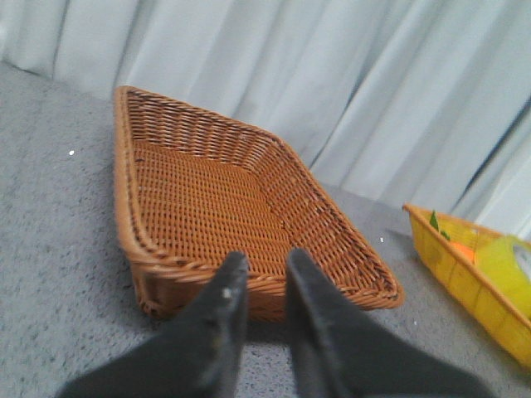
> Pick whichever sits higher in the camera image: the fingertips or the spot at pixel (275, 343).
The fingertips.
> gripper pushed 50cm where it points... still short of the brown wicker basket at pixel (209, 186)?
No.
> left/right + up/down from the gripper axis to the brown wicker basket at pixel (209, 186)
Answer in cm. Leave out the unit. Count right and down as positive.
(-6.1, 10.1)
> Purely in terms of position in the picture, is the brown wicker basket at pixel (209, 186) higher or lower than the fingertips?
Higher.
